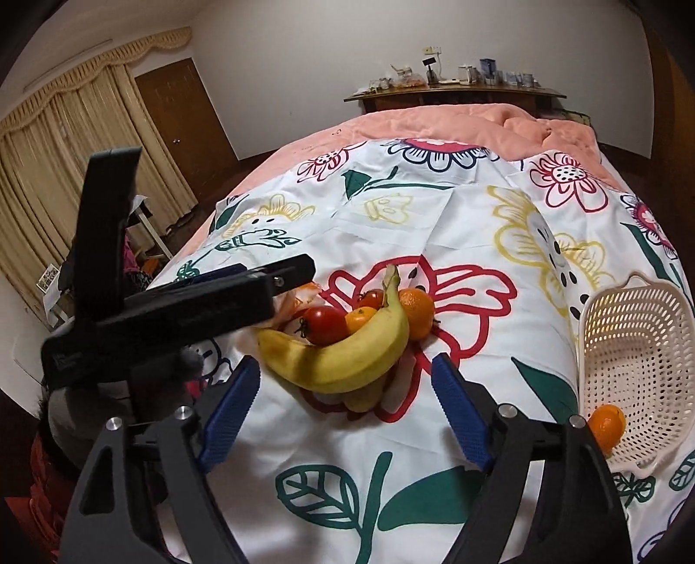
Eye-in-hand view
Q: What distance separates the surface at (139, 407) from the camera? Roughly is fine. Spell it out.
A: Ten centimetres
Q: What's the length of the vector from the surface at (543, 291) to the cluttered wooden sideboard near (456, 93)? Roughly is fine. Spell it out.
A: Two hundred thirty-six centimetres
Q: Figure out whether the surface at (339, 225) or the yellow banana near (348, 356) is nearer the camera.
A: The yellow banana near (348, 356)
